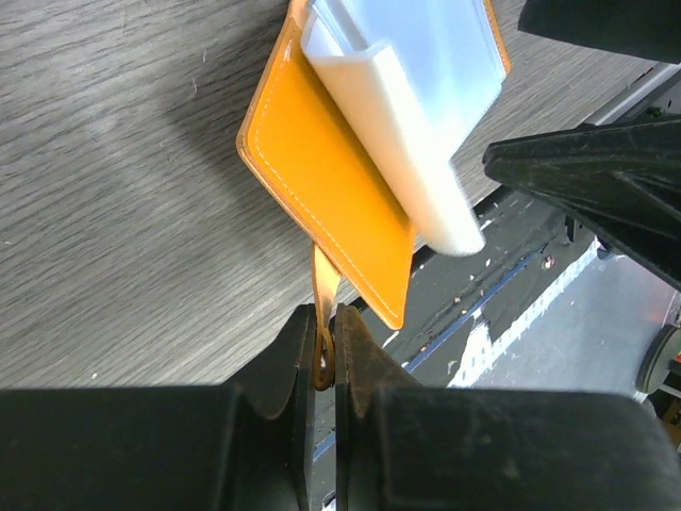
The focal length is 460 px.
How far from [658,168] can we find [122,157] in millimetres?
149

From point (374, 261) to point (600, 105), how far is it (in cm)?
26.8

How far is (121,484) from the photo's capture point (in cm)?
2.9

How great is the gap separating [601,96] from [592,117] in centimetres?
1.6

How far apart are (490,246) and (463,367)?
8.6cm

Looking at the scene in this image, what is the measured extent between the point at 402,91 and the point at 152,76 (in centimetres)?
7.4

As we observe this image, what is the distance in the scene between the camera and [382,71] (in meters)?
0.122

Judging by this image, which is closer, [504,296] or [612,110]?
[504,296]

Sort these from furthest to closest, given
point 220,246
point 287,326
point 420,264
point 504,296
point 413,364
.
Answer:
1. point 504,296
2. point 413,364
3. point 420,264
4. point 220,246
5. point 287,326

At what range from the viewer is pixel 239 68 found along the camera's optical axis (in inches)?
5.95

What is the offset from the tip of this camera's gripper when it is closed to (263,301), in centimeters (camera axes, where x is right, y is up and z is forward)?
(-2.5, 0.0, 3.9)

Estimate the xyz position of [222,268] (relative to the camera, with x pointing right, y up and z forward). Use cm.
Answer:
(-4.4, -0.5, 17.1)

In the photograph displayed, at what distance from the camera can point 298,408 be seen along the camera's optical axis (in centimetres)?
8.6

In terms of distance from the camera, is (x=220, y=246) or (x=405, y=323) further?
(x=405, y=323)

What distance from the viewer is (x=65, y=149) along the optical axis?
126 millimetres

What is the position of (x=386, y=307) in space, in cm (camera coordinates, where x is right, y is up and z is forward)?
(1.7, -1.9, 16.9)

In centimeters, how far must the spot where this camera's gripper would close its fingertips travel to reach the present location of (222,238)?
4.8

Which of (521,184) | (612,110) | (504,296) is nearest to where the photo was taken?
(521,184)

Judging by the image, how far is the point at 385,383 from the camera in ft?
0.273

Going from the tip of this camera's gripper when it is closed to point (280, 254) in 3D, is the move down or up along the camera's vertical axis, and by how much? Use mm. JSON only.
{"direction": "up", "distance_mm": 19}

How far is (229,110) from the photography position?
0.153 m

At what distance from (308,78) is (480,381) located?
27.3cm

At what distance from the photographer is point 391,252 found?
0.170 metres

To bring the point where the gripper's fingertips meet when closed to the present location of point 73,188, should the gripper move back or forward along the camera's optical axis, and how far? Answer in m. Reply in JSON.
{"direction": "back", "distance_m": 0.019}

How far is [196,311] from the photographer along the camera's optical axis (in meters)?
0.169

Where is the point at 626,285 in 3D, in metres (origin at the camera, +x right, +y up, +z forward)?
(0.306, -0.033, 0.496)

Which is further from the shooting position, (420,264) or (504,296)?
(504,296)
